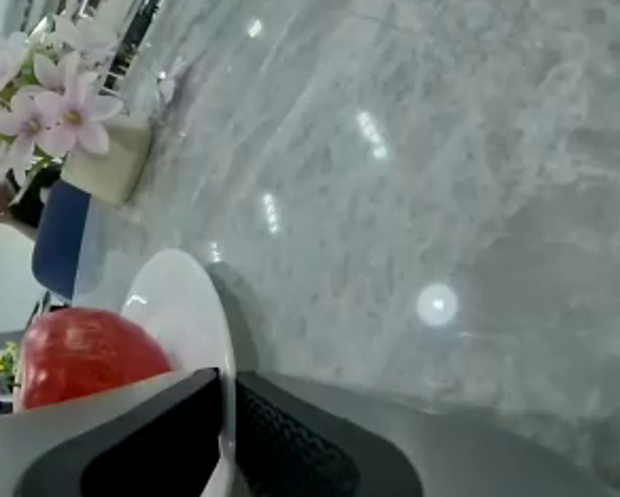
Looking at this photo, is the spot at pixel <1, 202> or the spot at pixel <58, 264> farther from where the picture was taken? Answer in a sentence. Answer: Out of the spot at pixel <1, 202> and the spot at pixel <58, 264>, the one further from the camera is the spot at pixel <1, 202>.
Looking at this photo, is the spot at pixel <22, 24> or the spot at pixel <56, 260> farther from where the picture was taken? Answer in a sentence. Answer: Out of the spot at pixel <22, 24> and the spot at pixel <56, 260>, the one further from the camera is the spot at pixel <22, 24>.
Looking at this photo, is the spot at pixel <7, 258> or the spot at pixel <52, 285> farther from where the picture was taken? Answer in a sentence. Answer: Out of the spot at pixel <7, 258> and the spot at pixel <52, 285>, the one further from the camera is the spot at pixel <7, 258>.
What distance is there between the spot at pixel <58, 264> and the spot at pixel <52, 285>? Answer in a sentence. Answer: The estimated distance from the spot at pixel <52, 285> to the spot at pixel <58, 264> is 5.0 cm.
